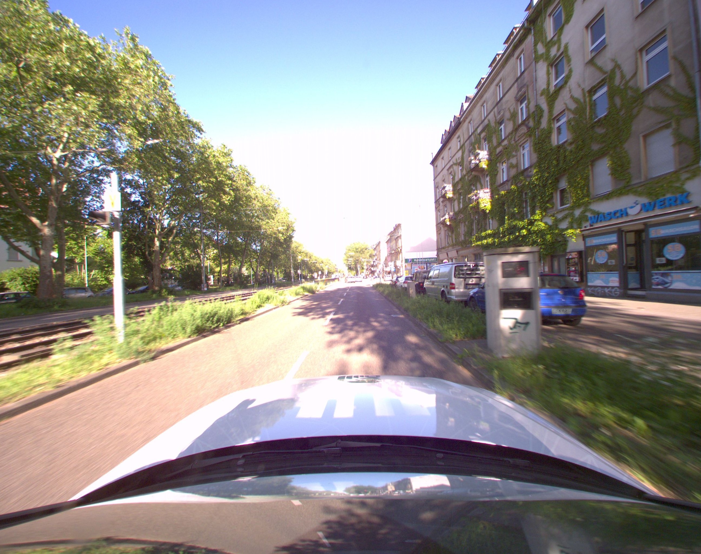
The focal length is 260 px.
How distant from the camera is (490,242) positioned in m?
23.0

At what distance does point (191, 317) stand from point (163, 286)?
26203mm

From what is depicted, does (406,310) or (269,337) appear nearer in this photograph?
(269,337)

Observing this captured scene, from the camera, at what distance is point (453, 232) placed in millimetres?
32551

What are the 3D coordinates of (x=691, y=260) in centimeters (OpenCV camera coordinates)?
(1321, -56, 1031)

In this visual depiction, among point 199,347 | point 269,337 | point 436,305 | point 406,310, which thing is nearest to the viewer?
point 199,347

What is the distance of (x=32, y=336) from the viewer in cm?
795

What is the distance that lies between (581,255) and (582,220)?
1845mm

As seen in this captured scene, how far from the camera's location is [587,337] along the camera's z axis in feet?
18.7

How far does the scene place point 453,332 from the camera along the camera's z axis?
218 inches

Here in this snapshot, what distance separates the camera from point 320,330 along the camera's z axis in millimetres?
7505

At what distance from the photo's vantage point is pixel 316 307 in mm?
13194

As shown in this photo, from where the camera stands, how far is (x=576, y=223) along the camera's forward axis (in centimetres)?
1451

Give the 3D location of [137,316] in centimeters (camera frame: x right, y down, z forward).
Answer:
(-1098, 203, 1319)

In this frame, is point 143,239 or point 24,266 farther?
point 24,266

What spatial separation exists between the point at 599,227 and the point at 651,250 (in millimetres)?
3271

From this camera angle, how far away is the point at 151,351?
5141mm

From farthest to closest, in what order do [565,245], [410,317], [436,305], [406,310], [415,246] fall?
[415,246]
[565,245]
[406,310]
[410,317]
[436,305]

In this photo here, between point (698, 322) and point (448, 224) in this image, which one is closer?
point (698, 322)

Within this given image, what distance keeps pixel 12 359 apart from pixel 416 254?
209ft

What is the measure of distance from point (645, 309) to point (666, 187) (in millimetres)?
5285

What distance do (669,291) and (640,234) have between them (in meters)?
3.06

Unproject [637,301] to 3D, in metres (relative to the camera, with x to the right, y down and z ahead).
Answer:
(11.50, 1.03, 10.72)
